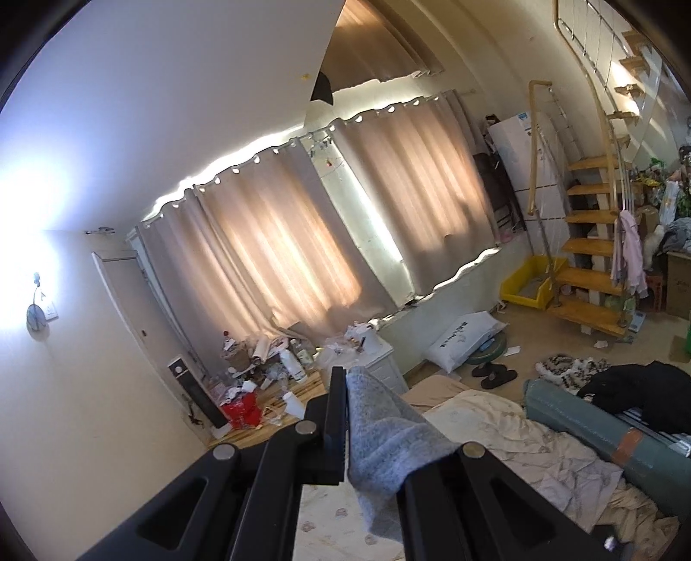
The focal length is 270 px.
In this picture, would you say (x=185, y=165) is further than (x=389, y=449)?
Yes

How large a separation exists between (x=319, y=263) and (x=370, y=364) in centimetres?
77.0

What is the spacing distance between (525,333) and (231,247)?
229.5 cm

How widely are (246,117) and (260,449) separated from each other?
1624 mm

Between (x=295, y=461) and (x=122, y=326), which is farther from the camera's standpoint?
(x=122, y=326)

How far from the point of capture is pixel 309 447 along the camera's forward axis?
0.071 meters

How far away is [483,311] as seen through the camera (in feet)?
6.484

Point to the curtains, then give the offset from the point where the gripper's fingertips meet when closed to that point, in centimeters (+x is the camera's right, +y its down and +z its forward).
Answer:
(267, 259), offset (-53.0, -33.1, 162.0)

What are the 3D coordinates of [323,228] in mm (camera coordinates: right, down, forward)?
(-158, -522, 1816)

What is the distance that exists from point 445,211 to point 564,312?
49.75 inches

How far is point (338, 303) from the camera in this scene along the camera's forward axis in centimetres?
193.7

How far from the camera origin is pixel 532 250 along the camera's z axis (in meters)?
2.251

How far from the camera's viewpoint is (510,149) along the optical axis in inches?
70.33

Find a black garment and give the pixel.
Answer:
(639,389)

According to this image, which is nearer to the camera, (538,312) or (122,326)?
(122,326)

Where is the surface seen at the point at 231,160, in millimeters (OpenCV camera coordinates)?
(-806, -1001, 1560)

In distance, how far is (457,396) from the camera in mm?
1090

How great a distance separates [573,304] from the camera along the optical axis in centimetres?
148.7

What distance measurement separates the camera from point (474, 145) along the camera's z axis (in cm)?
193.9
